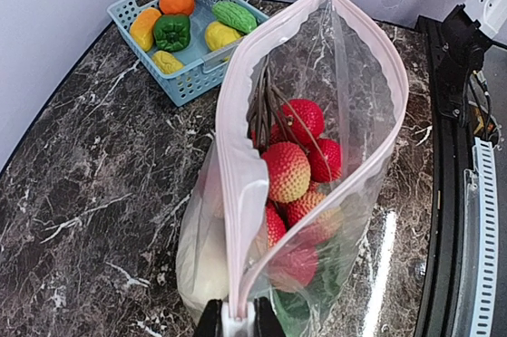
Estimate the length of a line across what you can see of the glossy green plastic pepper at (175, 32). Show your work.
Real size ≈ 6.8 cm
Edges: (153, 32), (190, 32)
Size in pixels = 190 - 153 = 37 px
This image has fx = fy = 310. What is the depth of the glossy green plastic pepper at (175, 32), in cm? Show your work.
Distance from the camera = focal length · real size / size in pixels = 310 · 6.8 / 37 = 57.0 cm
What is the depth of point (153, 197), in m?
0.425
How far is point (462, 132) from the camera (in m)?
0.431
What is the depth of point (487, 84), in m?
0.479
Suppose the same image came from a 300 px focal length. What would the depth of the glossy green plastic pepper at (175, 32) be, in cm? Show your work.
Distance from the camera = focal length · real size / size in pixels = 300 · 6.8 / 37 = 55.1 cm
